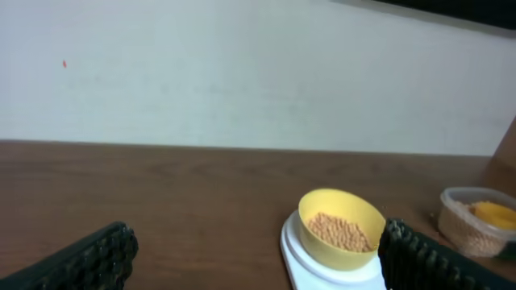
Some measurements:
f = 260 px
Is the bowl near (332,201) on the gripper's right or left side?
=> right
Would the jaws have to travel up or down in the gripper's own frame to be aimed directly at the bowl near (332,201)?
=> down
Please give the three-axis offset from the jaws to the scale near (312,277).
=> right by 65 mm; down by 219 mm; forward by 149 mm
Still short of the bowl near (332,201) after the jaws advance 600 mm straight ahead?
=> no
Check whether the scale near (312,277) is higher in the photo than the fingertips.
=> no
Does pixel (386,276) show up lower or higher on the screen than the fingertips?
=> lower
